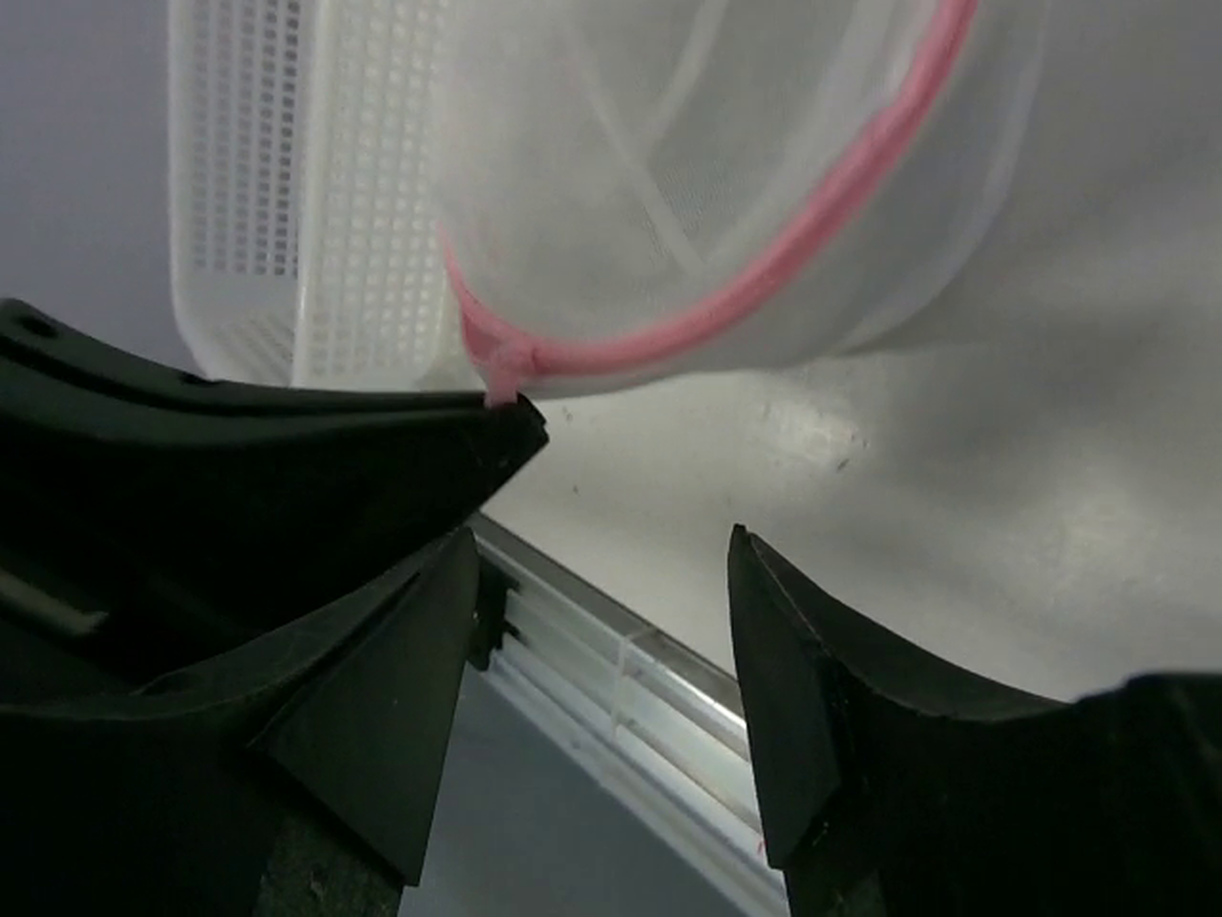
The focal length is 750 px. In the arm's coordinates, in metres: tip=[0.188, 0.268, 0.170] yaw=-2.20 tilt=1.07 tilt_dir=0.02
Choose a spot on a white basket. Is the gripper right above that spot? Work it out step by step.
White basket: at (333, 132)
Where the gripper would land: (955, 476)
Error right in the image: about -0.258 m
Error up in the image: about 0.150 m
Image right, in the arm's axes = (cos(yaw), sin(yaw)) = (cos(-2.20), sin(-2.20)) = (-0.589, -0.808)
Image up, in the arm's axes = (-sin(yaw), cos(yaw)) = (0.808, -0.589)
Move = error right * image right + error up * image up = -0.258 * (-0.589, -0.808) + 0.150 * (0.808, -0.589) = (0.273, 0.120) m
Target = tip + move = (0.188, 0.268) + (0.273, 0.120) = (0.461, 0.388) m
Length of the move = sqrt(0.273^2 + 0.120^2) = 0.298 m
Lined up (within 0.02 m)? 0.298 >= 0.02, so no
